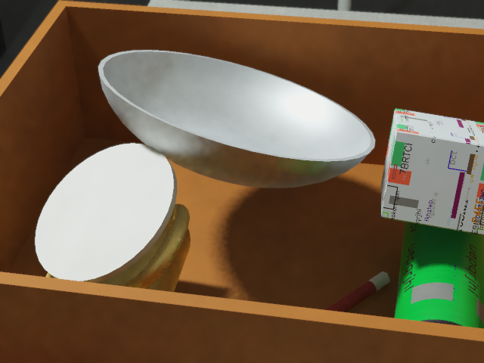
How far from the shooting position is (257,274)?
2.221 feet

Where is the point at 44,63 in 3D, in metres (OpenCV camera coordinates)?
(-0.139, -0.083, 0.712)

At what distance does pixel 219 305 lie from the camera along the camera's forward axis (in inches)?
19.14

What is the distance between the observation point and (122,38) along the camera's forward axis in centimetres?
75.0

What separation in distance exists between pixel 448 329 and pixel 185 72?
1.011 feet

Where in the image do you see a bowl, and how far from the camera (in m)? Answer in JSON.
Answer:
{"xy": [232, 119], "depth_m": 0.703}

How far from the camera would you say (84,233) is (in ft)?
1.893

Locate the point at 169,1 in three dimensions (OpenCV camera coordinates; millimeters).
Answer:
(-73, -180, 1008)

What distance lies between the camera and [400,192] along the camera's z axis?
584mm

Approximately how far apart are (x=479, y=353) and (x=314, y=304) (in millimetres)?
195

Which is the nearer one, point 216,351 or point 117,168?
point 216,351

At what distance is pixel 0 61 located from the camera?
7.617ft

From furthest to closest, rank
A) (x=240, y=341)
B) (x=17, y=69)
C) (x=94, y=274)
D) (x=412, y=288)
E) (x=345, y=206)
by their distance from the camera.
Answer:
(x=345, y=206), (x=17, y=69), (x=412, y=288), (x=94, y=274), (x=240, y=341)

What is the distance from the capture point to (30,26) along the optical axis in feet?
8.058

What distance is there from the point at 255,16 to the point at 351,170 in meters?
0.139

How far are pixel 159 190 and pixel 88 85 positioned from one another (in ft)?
0.783

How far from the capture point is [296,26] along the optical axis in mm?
715
